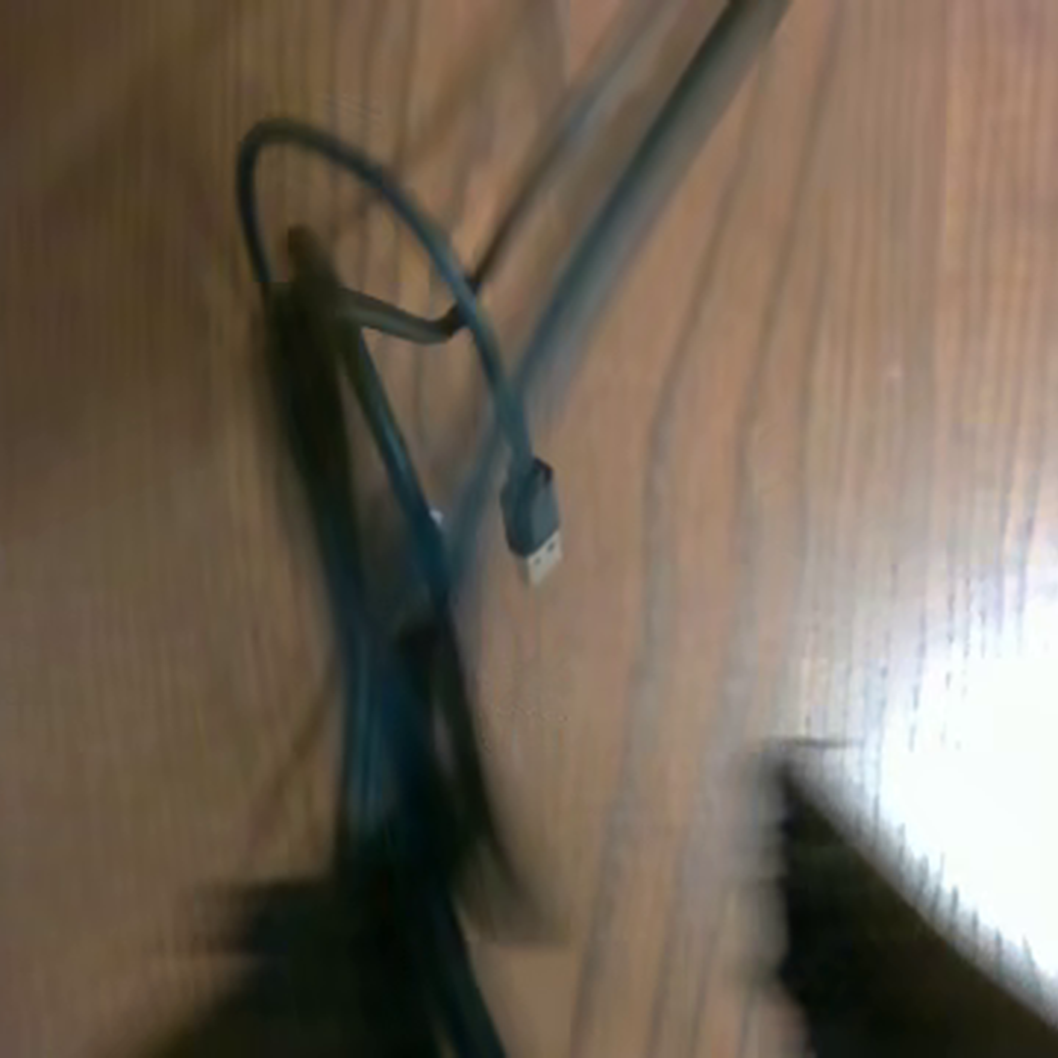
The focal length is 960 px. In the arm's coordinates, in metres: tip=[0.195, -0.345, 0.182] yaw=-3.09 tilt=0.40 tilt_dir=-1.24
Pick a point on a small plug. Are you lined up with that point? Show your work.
Small plug: pixel (533, 530)
Spot straight below the gripper: (637, 612)
Gap right in the image ≈ -0.032 m
Gap up in the image ≈ 0.024 m
Image right, in the arm's axes = (cos(yaw), sin(yaw)) = (cos(-3.09), sin(-3.09)) = (-0.999, -0.052)
Image up, in the arm's axes = (-sin(yaw), cos(yaw)) = (0.052, -0.999)
Move = gap right × image right + gap up × image up = -0.032 × (-0.999, -0.052) + 0.024 × (0.052, -0.999) = (0.033, -0.022) m
Target = tip + move = (0.195, -0.345) + (0.033, -0.022) = (0.228, -0.367) m
Distance to move = √(0.033² + (-0.022)²) = 0.040 m
Lined up (within 0.02 m)? 0.040 ≥ 0.02, so no
